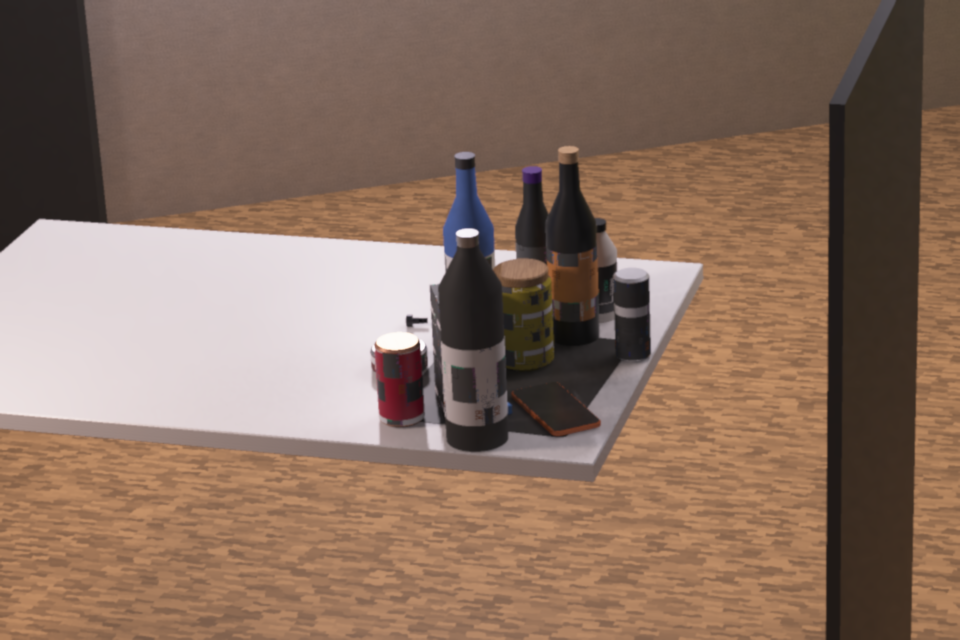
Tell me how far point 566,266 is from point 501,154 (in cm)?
294.8

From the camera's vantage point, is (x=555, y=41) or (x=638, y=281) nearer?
(x=638, y=281)

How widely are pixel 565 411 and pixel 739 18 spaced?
3313 millimetres

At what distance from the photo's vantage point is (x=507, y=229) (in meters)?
6.665

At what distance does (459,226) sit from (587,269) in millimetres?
204

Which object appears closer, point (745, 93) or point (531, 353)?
point (531, 353)

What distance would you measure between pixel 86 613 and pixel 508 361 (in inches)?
51.24

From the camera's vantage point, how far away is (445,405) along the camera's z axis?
3.850 m

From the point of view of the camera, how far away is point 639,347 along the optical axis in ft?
13.395

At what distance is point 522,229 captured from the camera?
166.18 inches

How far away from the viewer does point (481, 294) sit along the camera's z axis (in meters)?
3.754

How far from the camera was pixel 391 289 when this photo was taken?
4395 millimetres

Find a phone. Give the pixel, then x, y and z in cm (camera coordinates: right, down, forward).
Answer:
[556, 409], at (10.9, 12.8, 393.9)

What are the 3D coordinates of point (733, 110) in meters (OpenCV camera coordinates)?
(0.659, -0.544, 7.167)

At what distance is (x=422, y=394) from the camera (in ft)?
12.887

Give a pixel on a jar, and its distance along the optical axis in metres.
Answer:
(526, 314), 4.039 metres

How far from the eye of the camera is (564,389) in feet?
13.123

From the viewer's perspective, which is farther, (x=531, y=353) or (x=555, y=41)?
(x=555, y=41)

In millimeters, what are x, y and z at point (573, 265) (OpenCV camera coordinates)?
(139, -81, 4107)
